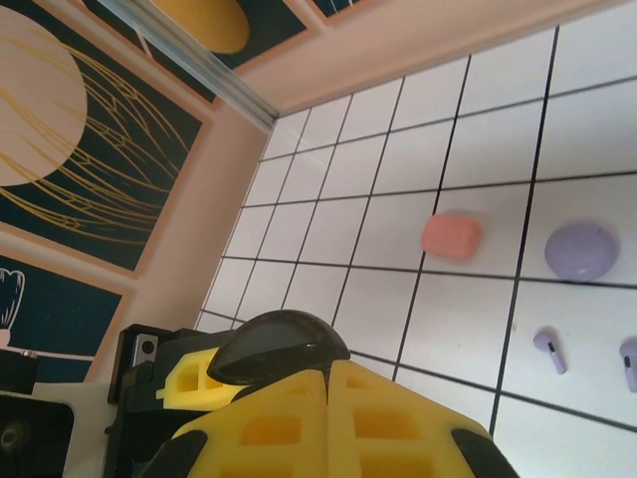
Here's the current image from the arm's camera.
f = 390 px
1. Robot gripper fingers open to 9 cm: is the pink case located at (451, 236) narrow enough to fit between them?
yep
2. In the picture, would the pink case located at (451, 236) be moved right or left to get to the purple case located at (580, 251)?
right
